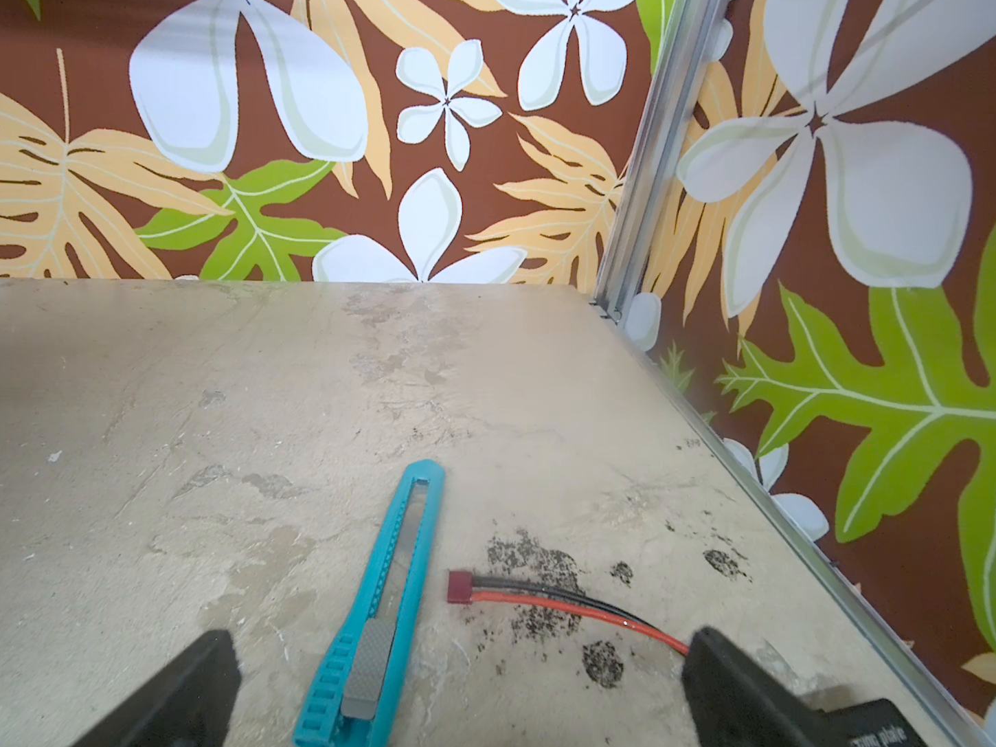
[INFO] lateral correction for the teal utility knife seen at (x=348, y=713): left
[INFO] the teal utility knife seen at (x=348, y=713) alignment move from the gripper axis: left: 4.1 centimeters, down: 8.5 centimeters
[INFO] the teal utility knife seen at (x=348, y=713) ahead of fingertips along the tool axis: 3.9 centimeters
